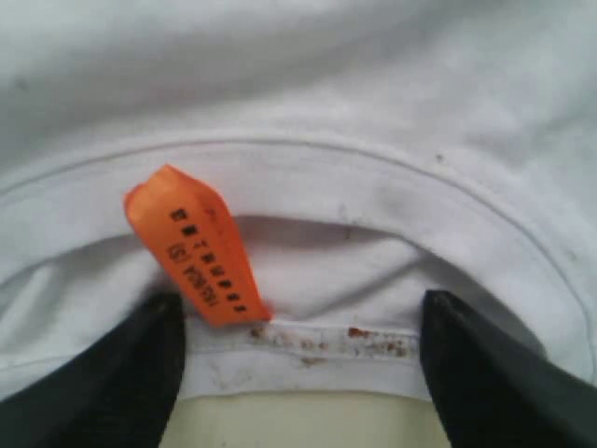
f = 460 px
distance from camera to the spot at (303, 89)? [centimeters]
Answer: 9.9
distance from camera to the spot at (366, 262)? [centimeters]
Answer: 10.8
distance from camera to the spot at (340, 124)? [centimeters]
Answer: 10.0
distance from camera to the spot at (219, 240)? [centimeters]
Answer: 9.8
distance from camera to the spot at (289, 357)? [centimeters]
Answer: 12.1
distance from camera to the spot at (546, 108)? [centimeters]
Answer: 10.3
